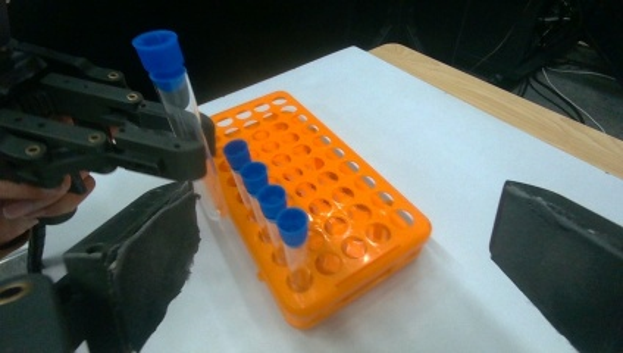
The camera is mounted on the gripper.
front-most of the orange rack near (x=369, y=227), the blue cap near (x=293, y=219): blue cap
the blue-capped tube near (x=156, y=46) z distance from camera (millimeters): 119
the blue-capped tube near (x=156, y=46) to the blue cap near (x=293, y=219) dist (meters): 0.10
